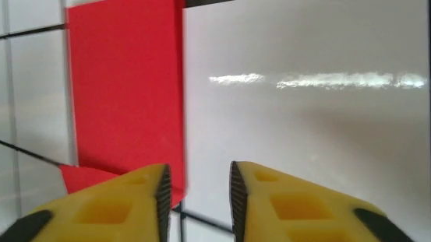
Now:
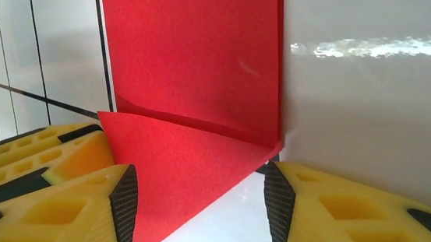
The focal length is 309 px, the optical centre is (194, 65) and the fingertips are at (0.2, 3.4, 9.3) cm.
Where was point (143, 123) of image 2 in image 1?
[96, 174]
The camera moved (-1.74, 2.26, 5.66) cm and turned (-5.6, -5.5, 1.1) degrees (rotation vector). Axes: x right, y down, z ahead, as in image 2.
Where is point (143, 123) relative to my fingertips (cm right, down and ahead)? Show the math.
In image 1: (96, 174)
Lens distortion: small, but the point shifts too little to triangulate reliably
Depth ≈ 13.8 cm
Right of the camera = (x − centre x) × depth / focal length = (143 − 194) × 13.8 / 309 = -2.3 cm
Down from the camera = (y − centre y) × depth / focal length = (123 − 65) × 13.8 / 309 = 2.6 cm
From the fingertips = (right, down, depth) − fingertips = (-2.3, 2.6, 13.8) − (0.2, 3.4, 9.3) = (-2.5, -0.8, 4.5) cm
Would the fingertips close on that exact spot? no
